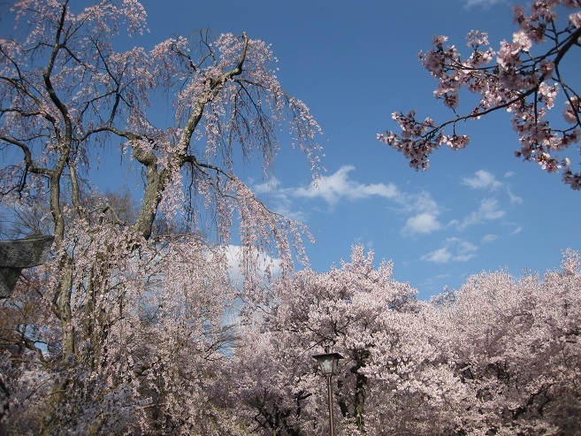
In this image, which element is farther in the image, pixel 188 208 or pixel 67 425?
pixel 188 208

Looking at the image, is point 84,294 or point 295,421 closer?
point 84,294

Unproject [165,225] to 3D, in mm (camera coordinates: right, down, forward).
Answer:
(-2030, 130, 7848)

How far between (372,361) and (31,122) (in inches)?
430

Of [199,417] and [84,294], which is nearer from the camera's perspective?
[84,294]

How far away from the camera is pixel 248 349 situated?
17.6m

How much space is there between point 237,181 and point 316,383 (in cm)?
1012

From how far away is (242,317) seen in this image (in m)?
7.25

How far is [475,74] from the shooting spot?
14.9 ft

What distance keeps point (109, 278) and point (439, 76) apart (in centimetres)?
419

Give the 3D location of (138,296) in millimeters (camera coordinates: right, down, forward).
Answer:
(-1816, 940, 5754)

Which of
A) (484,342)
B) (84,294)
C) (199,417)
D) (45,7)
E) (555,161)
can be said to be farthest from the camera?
(484,342)

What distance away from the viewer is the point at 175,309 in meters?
6.20

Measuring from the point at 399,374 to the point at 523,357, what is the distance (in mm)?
4573

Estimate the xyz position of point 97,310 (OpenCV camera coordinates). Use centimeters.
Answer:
(-213, 102, 532)

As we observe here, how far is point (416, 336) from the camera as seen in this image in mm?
14945

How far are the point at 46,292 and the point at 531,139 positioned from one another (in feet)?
19.1

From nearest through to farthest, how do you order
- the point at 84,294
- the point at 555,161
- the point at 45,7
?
1. the point at 555,161
2. the point at 84,294
3. the point at 45,7

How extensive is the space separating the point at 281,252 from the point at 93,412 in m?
2.94

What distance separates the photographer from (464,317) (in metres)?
21.3

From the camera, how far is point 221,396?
18000 millimetres

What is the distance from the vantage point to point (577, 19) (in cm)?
309

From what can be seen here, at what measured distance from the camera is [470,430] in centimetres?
1520
